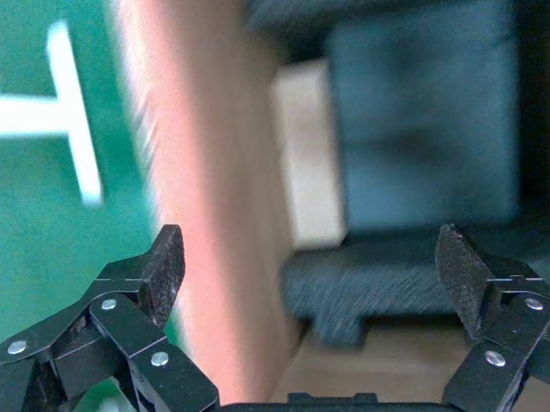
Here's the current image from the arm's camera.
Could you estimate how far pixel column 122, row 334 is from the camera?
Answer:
Around 95 mm.
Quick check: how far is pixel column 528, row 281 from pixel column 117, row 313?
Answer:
116 mm or so.
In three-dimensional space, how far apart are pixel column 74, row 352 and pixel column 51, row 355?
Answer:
Roughly 5 mm.
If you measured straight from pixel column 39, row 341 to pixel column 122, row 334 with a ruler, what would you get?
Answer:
Somewhere around 20 mm.
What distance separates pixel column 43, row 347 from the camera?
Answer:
Looks like 92 mm.
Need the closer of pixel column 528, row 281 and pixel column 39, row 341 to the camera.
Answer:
Pixel column 39, row 341 is closer.
